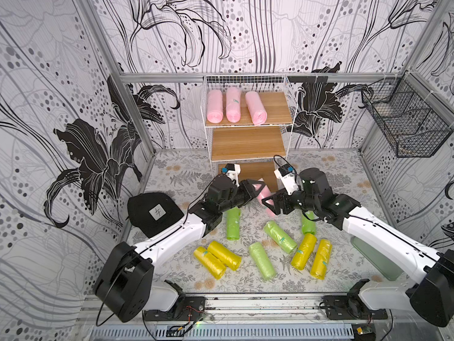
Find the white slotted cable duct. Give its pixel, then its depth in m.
(220, 331), 0.716 m
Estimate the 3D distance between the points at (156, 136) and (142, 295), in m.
0.916
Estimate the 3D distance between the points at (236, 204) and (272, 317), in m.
0.407
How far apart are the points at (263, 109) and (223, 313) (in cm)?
69.2
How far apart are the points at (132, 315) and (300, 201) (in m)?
0.484
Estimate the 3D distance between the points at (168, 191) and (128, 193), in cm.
18.3
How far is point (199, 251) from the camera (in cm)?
83.8
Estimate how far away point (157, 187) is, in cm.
108.9
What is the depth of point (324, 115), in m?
1.111
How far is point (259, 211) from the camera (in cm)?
99.7
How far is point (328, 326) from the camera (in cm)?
71.8
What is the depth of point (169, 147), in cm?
126.5
